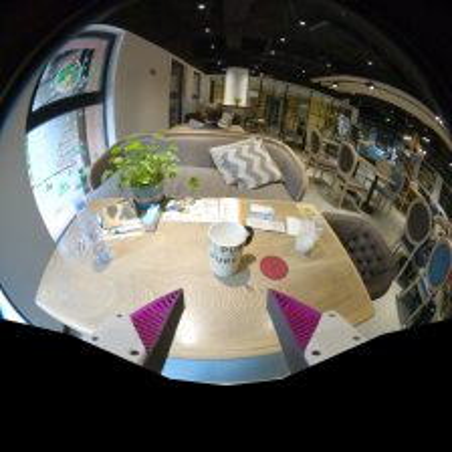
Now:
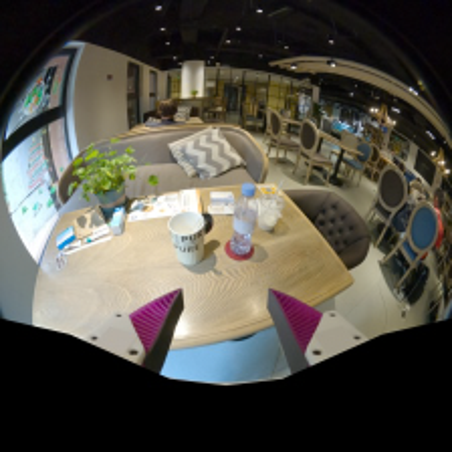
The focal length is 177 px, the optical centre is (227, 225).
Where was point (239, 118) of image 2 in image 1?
[279, 132]
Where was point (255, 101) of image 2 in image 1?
[295, 117]
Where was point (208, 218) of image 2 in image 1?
[250, 232]
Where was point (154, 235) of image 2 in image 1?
[188, 238]
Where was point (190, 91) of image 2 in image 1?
[233, 99]
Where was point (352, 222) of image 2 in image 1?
[380, 253]
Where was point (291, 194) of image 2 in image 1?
[328, 218]
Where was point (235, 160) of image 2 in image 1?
[275, 174]
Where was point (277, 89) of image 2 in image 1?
[318, 107]
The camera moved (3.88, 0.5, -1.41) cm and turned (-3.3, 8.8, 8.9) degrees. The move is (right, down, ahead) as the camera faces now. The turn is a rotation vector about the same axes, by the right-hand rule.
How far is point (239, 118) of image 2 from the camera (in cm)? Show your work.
Match in image 1: (279, 132)
Lens distortion: too large to triangulate
Estimated depth ≈ 541.6 cm
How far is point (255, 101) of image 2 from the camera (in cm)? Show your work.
Match in image 1: (295, 117)
Lens distortion: too large to triangulate
Estimated depth ≈ 506.5 cm
